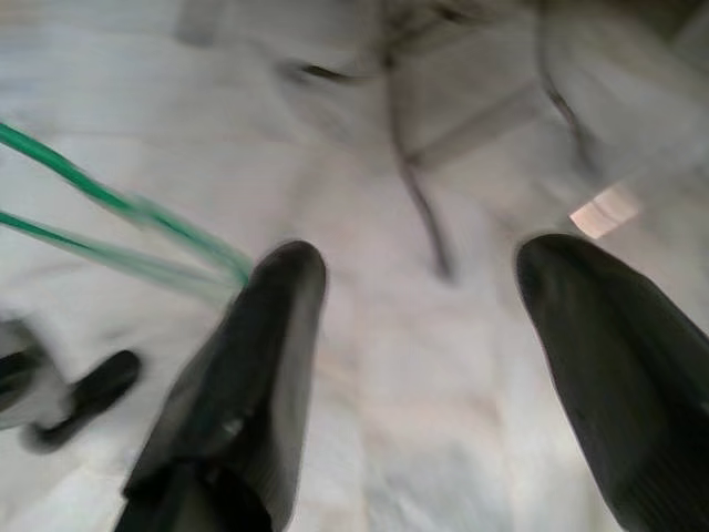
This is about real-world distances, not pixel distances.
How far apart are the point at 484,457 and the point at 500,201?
1.743 feet

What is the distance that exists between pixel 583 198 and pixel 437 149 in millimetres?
355

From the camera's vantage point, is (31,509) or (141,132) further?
(141,132)

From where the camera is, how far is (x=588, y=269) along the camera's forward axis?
80mm

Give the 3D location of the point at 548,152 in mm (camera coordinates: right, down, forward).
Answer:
(466, -267, 1074)

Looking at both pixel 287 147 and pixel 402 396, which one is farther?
pixel 287 147

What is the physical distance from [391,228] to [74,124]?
707mm

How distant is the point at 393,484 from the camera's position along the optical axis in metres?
0.748

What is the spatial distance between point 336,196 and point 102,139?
0.507 m

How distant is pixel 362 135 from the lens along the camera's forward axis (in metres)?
1.024

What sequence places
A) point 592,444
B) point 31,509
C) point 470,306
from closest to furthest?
1. point 592,444
2. point 31,509
3. point 470,306

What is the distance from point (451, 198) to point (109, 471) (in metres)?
0.810

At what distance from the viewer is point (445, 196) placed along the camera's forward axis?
983 millimetres

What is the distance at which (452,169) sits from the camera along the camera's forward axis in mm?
1015

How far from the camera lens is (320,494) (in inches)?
28.64

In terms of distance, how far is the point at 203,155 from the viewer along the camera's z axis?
3.118ft

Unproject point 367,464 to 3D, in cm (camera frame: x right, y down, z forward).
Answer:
(2.0, 34.2, 75.6)

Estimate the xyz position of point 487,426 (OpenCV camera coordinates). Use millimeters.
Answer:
(240, 296, 810)

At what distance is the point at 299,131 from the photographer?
1007mm

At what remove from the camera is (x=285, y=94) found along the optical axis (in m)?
1.048

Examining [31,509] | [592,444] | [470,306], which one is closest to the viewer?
[592,444]

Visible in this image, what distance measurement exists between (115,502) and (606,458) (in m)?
0.801

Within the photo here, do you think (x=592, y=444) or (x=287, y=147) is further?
(x=287, y=147)
